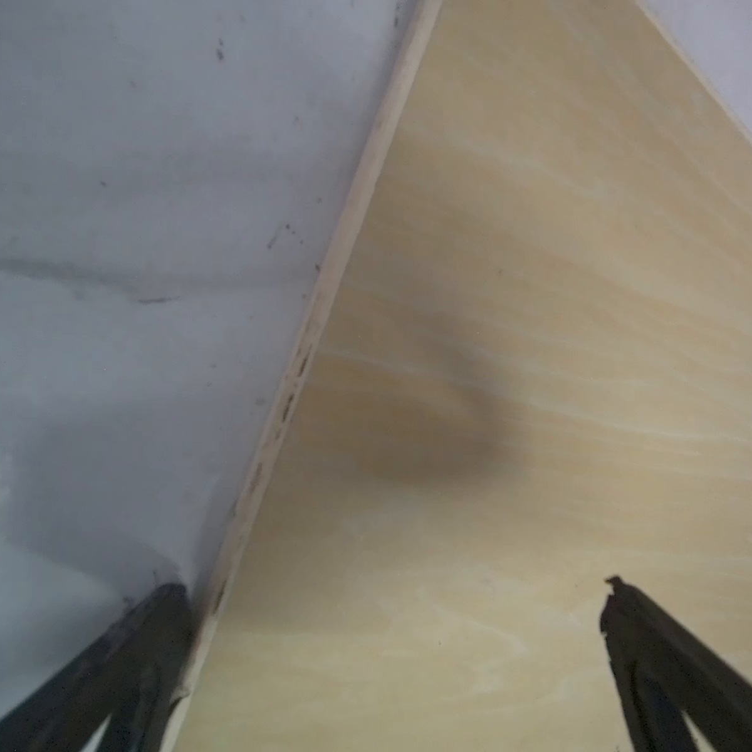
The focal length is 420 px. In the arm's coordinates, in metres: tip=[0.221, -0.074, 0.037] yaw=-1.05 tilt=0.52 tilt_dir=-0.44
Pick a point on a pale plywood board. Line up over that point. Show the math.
Pale plywood board: at (615, 377)
Spot straight below the gripper: (372, 558)
Offset right in the image ≈ 0.082 m
Offset up in the image ≈ 0.040 m
Image right, in the arm's axes = (cos(yaw), sin(yaw)) = (cos(-1.05), sin(-1.05)) = (0.498, -0.867)
Image up, in the arm's axes = (-sin(yaw), cos(yaw)) = (0.867, 0.498)
Move = offset right · image right + offset up · image up = 0.082 · (0.498, -0.867) + 0.040 · (0.867, 0.498) = (0.076, -0.051) m
Target = tip + move = (0.221, -0.074) + (0.076, -0.051) = (0.297, -0.125) m
Distance to move = √(0.076² + (-0.051)²) = 0.092 m
Lined up to begin with (within 0.02 m)? 0.092 ≥ 0.02, so no
